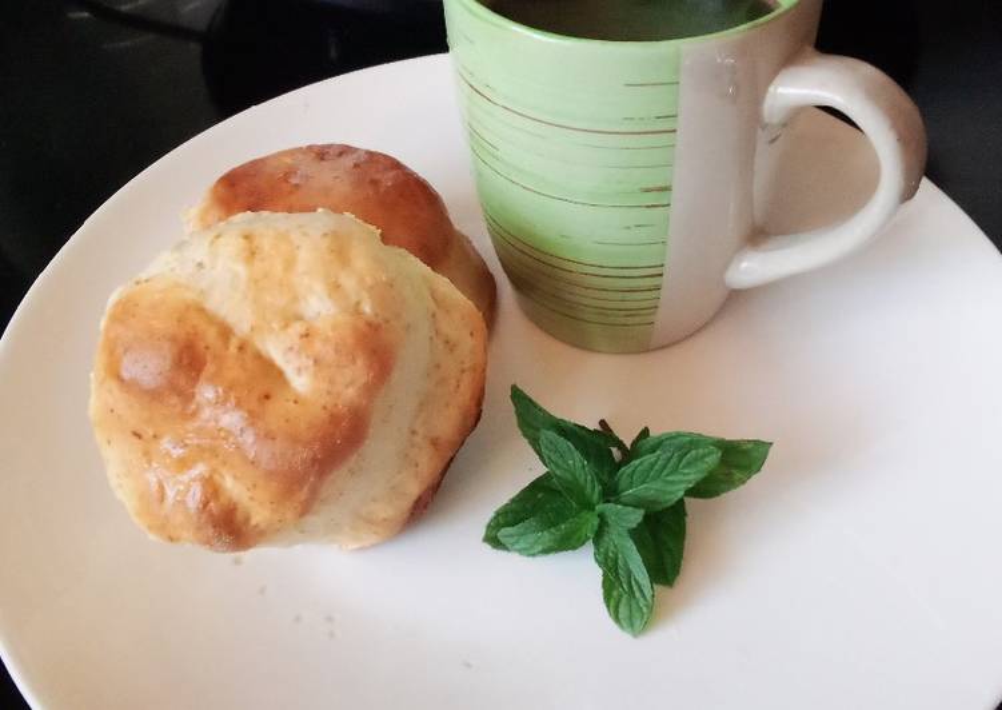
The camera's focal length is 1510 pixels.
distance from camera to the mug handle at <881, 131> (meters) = 0.30
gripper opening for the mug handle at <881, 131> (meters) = 0.03
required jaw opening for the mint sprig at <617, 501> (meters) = 0.05
